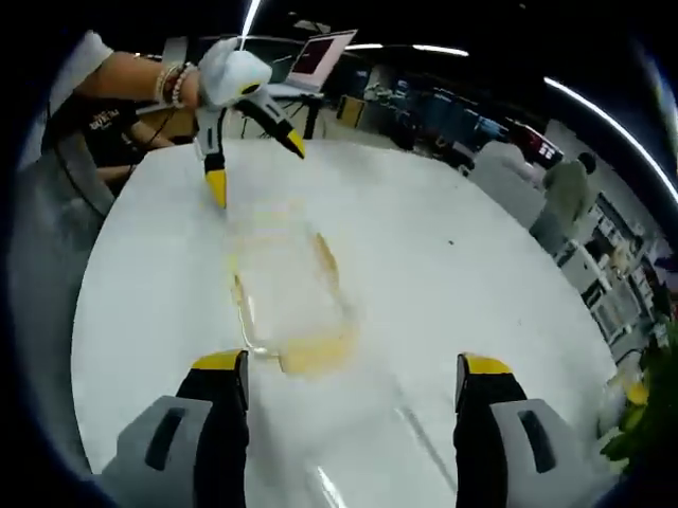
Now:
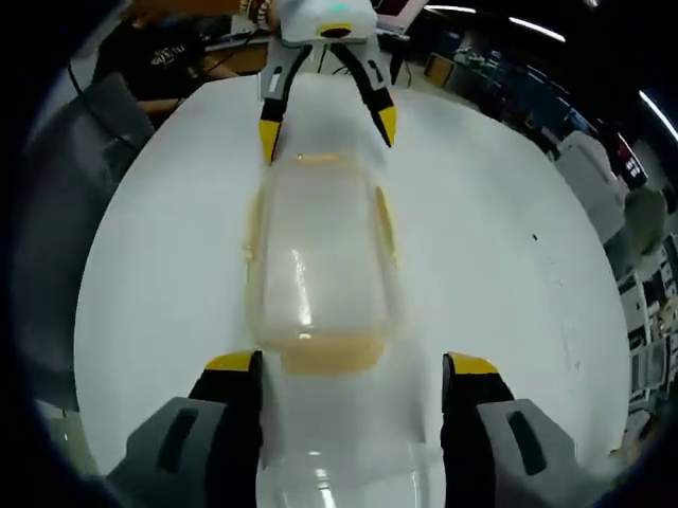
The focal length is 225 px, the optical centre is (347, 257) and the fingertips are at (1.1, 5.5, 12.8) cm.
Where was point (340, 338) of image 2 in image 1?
[315, 336]
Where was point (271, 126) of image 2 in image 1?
[218, 174]
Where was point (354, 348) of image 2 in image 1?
[327, 341]
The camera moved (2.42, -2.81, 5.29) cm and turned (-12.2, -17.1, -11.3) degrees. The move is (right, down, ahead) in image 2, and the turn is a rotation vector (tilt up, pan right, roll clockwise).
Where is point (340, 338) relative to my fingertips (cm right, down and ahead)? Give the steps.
Match in image 1: (315, 336)
Lens distortion: small
With the camera's turn undone = (315, 336) rotated by (12.2, 17.1, 11.3) degrees = (373, 284)
Shift in y = 284 - 338 = -54 px
Pixels from centre = 284 - 257 = 27 px
Depth = (focal length * move down - pixels from centre * move ahead) / shift = (225 * (-2.81) - 27 * 5.29) / (-54) = (-632.25 - 142.83) / (-54) = -775.08 / (-54) = 14.4 cm
Right of the camera ~ -0.5 cm
Down from the camera ~ 5.5 cm
Offset = (right, down, depth) - fingertips = (-0.5, 5.5, 14.4) - (1.1, 5.5, 12.8) = (-1.6, 0.0, 1.6) cm
If I closed now, would that point be between the fingertips? no
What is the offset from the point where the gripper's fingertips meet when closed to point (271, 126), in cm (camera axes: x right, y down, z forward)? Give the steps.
Match in image 1: (218, 174)
Lens distortion: too large to triangulate
Depth ~ 18.1 cm
Right of the camera ~ -7.4 cm
Down from the camera ~ -12.6 cm
Offset = (right, down, depth) - fingertips = (-7.4, -12.6, 18.1) - (1.1, 5.5, 12.8) = (-8.5, -18.1, 5.3) cm
If I closed now, would that point be between the fingertips? no
